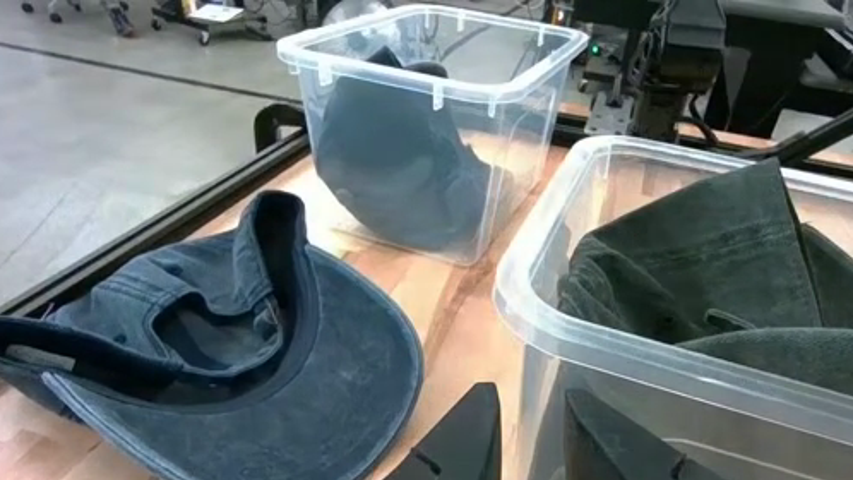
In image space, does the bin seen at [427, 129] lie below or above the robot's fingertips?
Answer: above
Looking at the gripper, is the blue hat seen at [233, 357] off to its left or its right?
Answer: left
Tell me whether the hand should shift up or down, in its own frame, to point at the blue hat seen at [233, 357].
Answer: down
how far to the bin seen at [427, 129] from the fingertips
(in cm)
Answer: 32.7 cm
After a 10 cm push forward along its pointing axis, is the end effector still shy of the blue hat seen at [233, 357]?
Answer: yep
